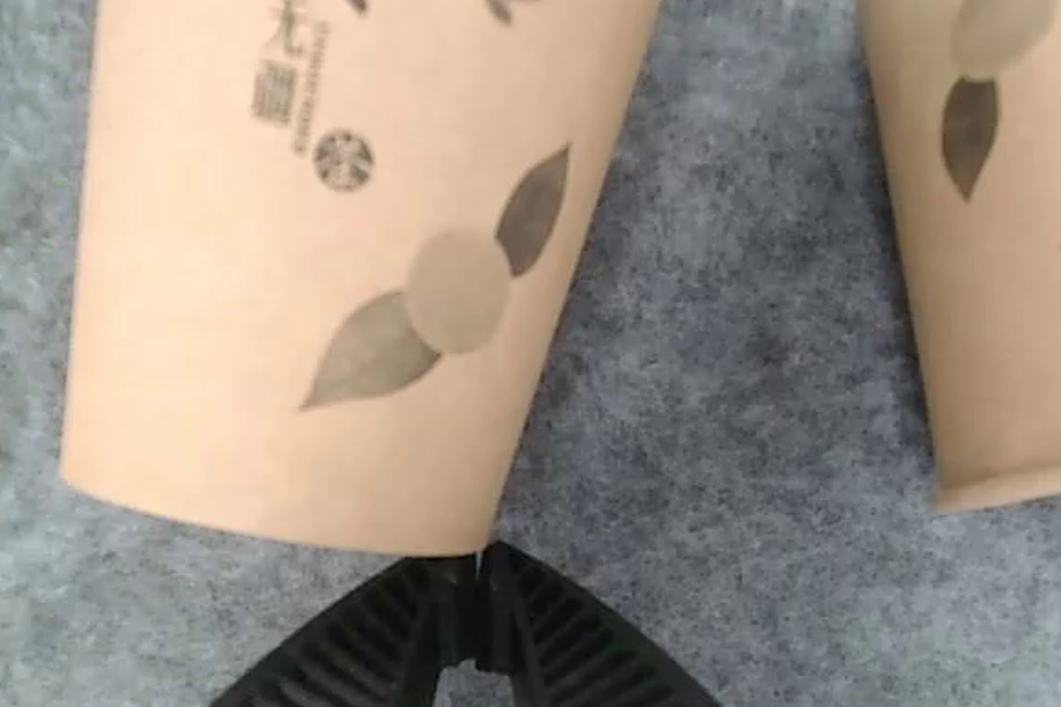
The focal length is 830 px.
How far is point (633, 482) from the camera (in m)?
0.14
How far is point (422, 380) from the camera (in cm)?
9.2
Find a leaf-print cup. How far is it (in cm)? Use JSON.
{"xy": [988, 74], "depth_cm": 10.3}
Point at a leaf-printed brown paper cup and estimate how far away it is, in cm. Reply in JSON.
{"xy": [345, 184], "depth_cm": 8.4}
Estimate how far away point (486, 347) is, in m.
0.10
